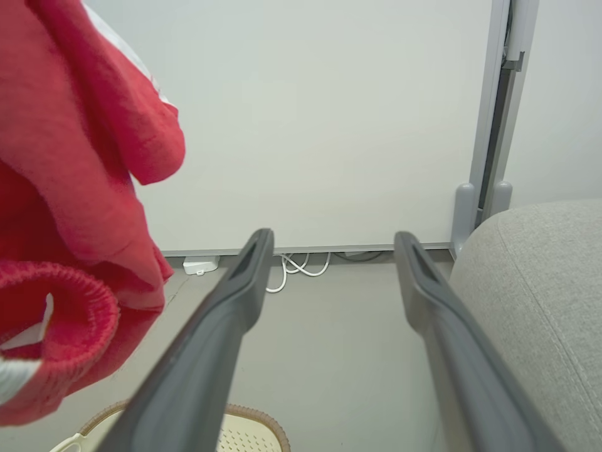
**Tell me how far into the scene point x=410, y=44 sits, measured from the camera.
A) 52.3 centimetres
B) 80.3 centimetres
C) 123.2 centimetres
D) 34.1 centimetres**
A) 52.3 centimetres

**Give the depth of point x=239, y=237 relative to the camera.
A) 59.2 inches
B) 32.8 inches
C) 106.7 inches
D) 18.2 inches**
B) 32.8 inches

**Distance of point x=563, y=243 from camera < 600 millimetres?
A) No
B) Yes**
B) Yes

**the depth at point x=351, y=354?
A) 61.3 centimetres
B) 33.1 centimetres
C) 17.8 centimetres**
A) 61.3 centimetres

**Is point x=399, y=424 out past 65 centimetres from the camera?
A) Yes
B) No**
B) No

